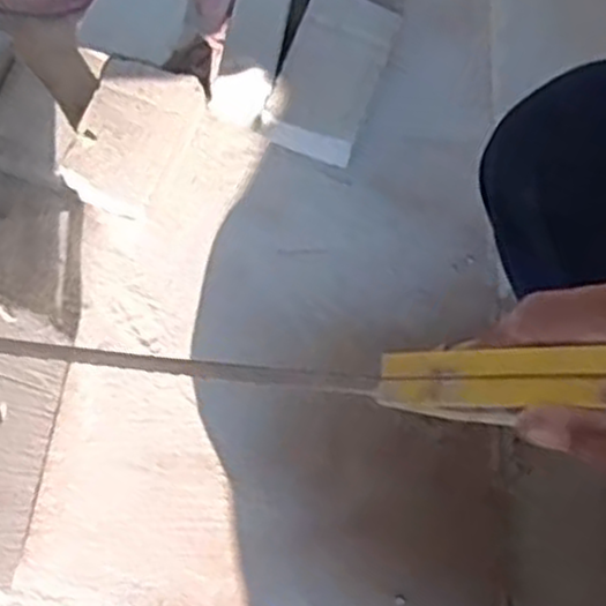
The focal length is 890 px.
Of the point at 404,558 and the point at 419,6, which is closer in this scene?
the point at 404,558

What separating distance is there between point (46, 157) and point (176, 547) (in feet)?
1.021

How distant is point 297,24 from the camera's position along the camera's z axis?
2.356 feet

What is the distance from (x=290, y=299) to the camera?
0.694 m

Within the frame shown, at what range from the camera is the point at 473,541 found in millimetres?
680

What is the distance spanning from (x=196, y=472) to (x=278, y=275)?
0.541ft

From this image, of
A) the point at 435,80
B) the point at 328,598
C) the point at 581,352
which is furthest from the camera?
the point at 435,80

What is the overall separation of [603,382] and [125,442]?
43.7cm

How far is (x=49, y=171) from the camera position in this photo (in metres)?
0.670

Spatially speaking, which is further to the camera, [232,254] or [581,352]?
[232,254]

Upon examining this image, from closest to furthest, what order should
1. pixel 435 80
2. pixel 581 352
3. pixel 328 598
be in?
pixel 581 352 → pixel 328 598 → pixel 435 80

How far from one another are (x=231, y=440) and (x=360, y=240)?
0.186 metres

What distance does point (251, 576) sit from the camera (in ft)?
2.146

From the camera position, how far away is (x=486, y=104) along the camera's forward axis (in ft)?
2.415

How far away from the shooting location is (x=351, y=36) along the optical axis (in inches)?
27.31

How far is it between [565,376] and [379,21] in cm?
45.2

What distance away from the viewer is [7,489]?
60.5cm

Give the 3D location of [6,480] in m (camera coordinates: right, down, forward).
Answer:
(-0.204, 0.122, 0.599)

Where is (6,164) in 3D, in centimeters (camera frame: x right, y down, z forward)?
(-22.9, -10.7, 67.4)

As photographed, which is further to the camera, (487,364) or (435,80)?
(435,80)

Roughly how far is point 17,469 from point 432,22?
485 millimetres

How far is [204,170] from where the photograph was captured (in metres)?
0.709

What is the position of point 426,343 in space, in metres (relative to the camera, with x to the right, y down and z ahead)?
(0.095, 0.031, 0.694)
